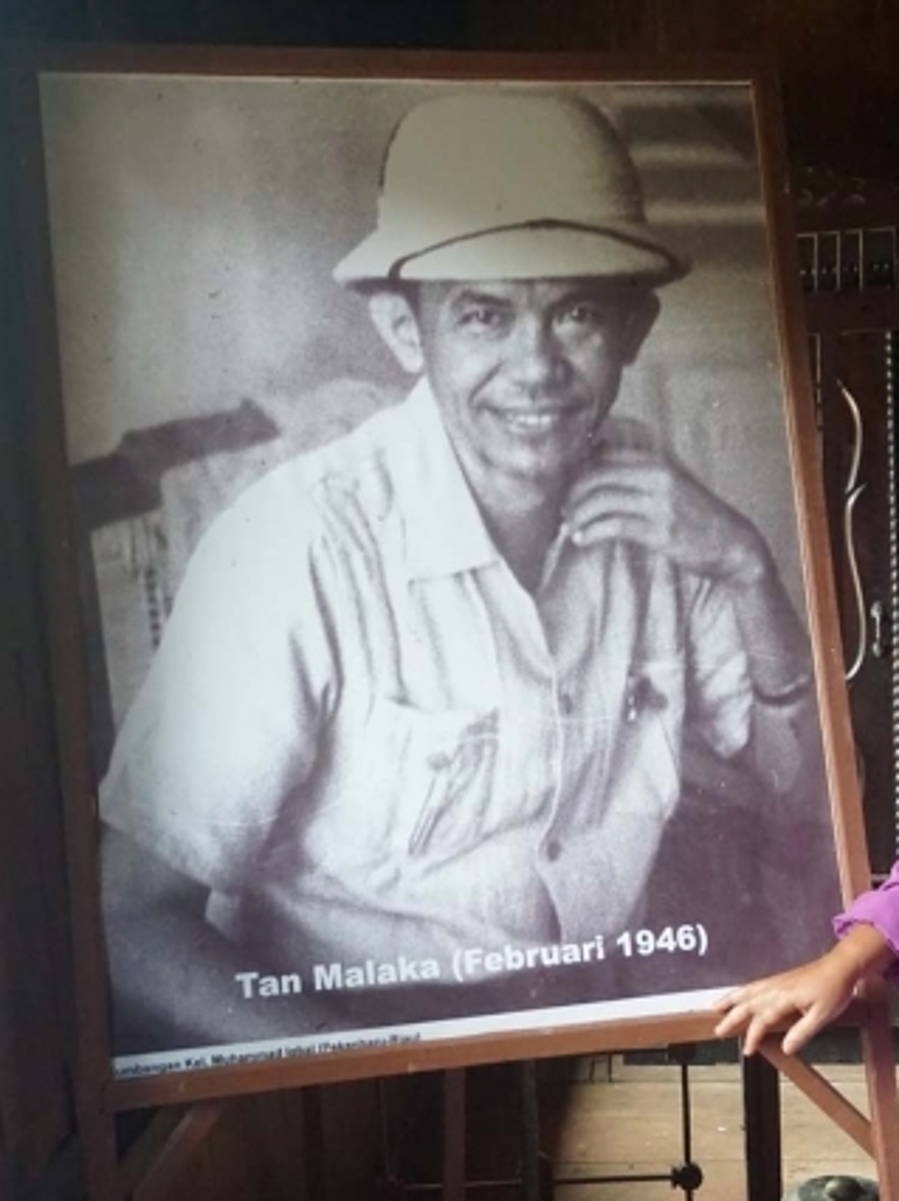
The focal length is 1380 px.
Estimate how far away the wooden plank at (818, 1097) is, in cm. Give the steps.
Edges: (762, 1047), (873, 1151)
Actual size ~ 13.9 cm
Apparent size = sqrt((873 - 762)**2 + (1151 - 1047)**2) = 152 px
Depth = focal length * actual size / apparent size = 1380 * 13.9 / 152 = 126.2 cm
